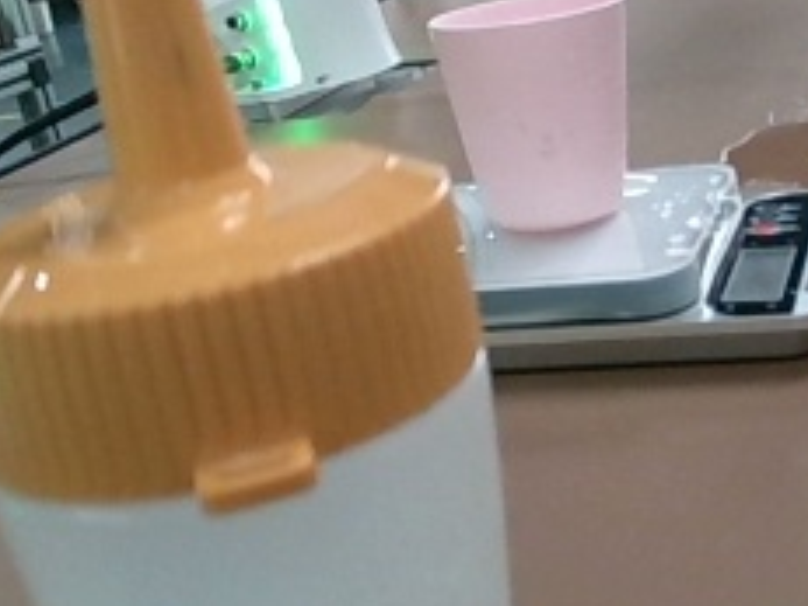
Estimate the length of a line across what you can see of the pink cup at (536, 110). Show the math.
True size ~ 6.5 cm
Endpoints: (452, 110), (624, 110)
Size in the image = 624 - 452 = 172 px
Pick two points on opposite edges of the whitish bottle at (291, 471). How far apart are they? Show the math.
True size ~ 4.7 cm
Endpoints: (12, 540), (491, 422)
Size in the image = sqrt((491 - 12)**2 + (540 - 422)**2) = 493 px
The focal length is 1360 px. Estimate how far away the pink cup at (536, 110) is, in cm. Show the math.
Depth = focal length * true size / size in the image = 1360 * 6.5 / 172 = 51.4 cm
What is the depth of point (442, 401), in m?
0.131
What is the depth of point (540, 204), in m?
0.524
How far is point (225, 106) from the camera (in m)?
0.130
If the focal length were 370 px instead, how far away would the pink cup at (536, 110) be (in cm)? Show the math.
Depth = focal length * true size / size in the image = 370 * 6.5 / 172 = 14.0 cm
